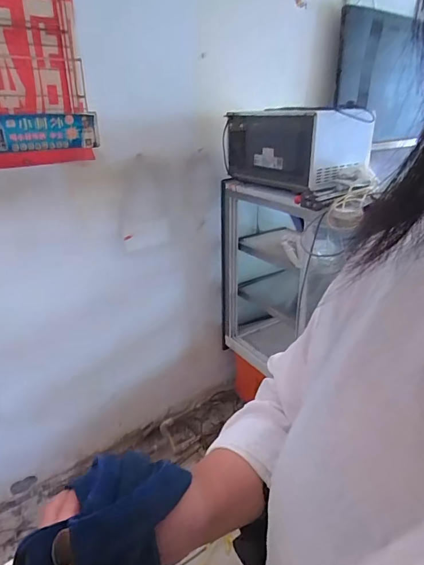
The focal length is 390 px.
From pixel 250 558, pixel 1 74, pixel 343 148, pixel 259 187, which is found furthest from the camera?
pixel 259 187

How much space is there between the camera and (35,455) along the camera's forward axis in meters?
1.691

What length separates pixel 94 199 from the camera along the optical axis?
1.447 metres

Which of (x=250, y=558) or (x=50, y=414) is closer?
(x=250, y=558)

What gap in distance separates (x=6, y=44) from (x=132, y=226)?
28.75 inches

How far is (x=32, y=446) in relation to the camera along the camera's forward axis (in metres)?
1.675

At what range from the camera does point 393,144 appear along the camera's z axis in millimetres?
2286

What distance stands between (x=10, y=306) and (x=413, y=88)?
2.332 metres

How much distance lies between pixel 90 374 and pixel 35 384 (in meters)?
0.238

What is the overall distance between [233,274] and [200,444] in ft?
2.881

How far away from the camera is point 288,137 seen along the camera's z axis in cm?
134.2

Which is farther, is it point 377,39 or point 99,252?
point 377,39

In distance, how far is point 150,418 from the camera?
2046mm

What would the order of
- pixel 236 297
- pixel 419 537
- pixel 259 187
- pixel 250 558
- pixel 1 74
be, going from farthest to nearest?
pixel 236 297
pixel 259 187
pixel 1 74
pixel 250 558
pixel 419 537

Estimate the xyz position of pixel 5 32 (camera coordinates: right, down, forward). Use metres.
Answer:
(-0.563, -0.680, 1.051)

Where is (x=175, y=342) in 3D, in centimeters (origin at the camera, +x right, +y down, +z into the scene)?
(-19.1, 31.7, 202.0)

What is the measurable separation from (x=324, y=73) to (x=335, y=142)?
1.145m

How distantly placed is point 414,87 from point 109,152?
1.790 metres

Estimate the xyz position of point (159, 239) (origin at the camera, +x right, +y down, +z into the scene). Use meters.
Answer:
(-0.234, -0.190, 1.717)

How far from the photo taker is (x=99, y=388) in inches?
71.90

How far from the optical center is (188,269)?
1890 millimetres

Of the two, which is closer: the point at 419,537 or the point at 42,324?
the point at 419,537

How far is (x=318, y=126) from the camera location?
1285 millimetres
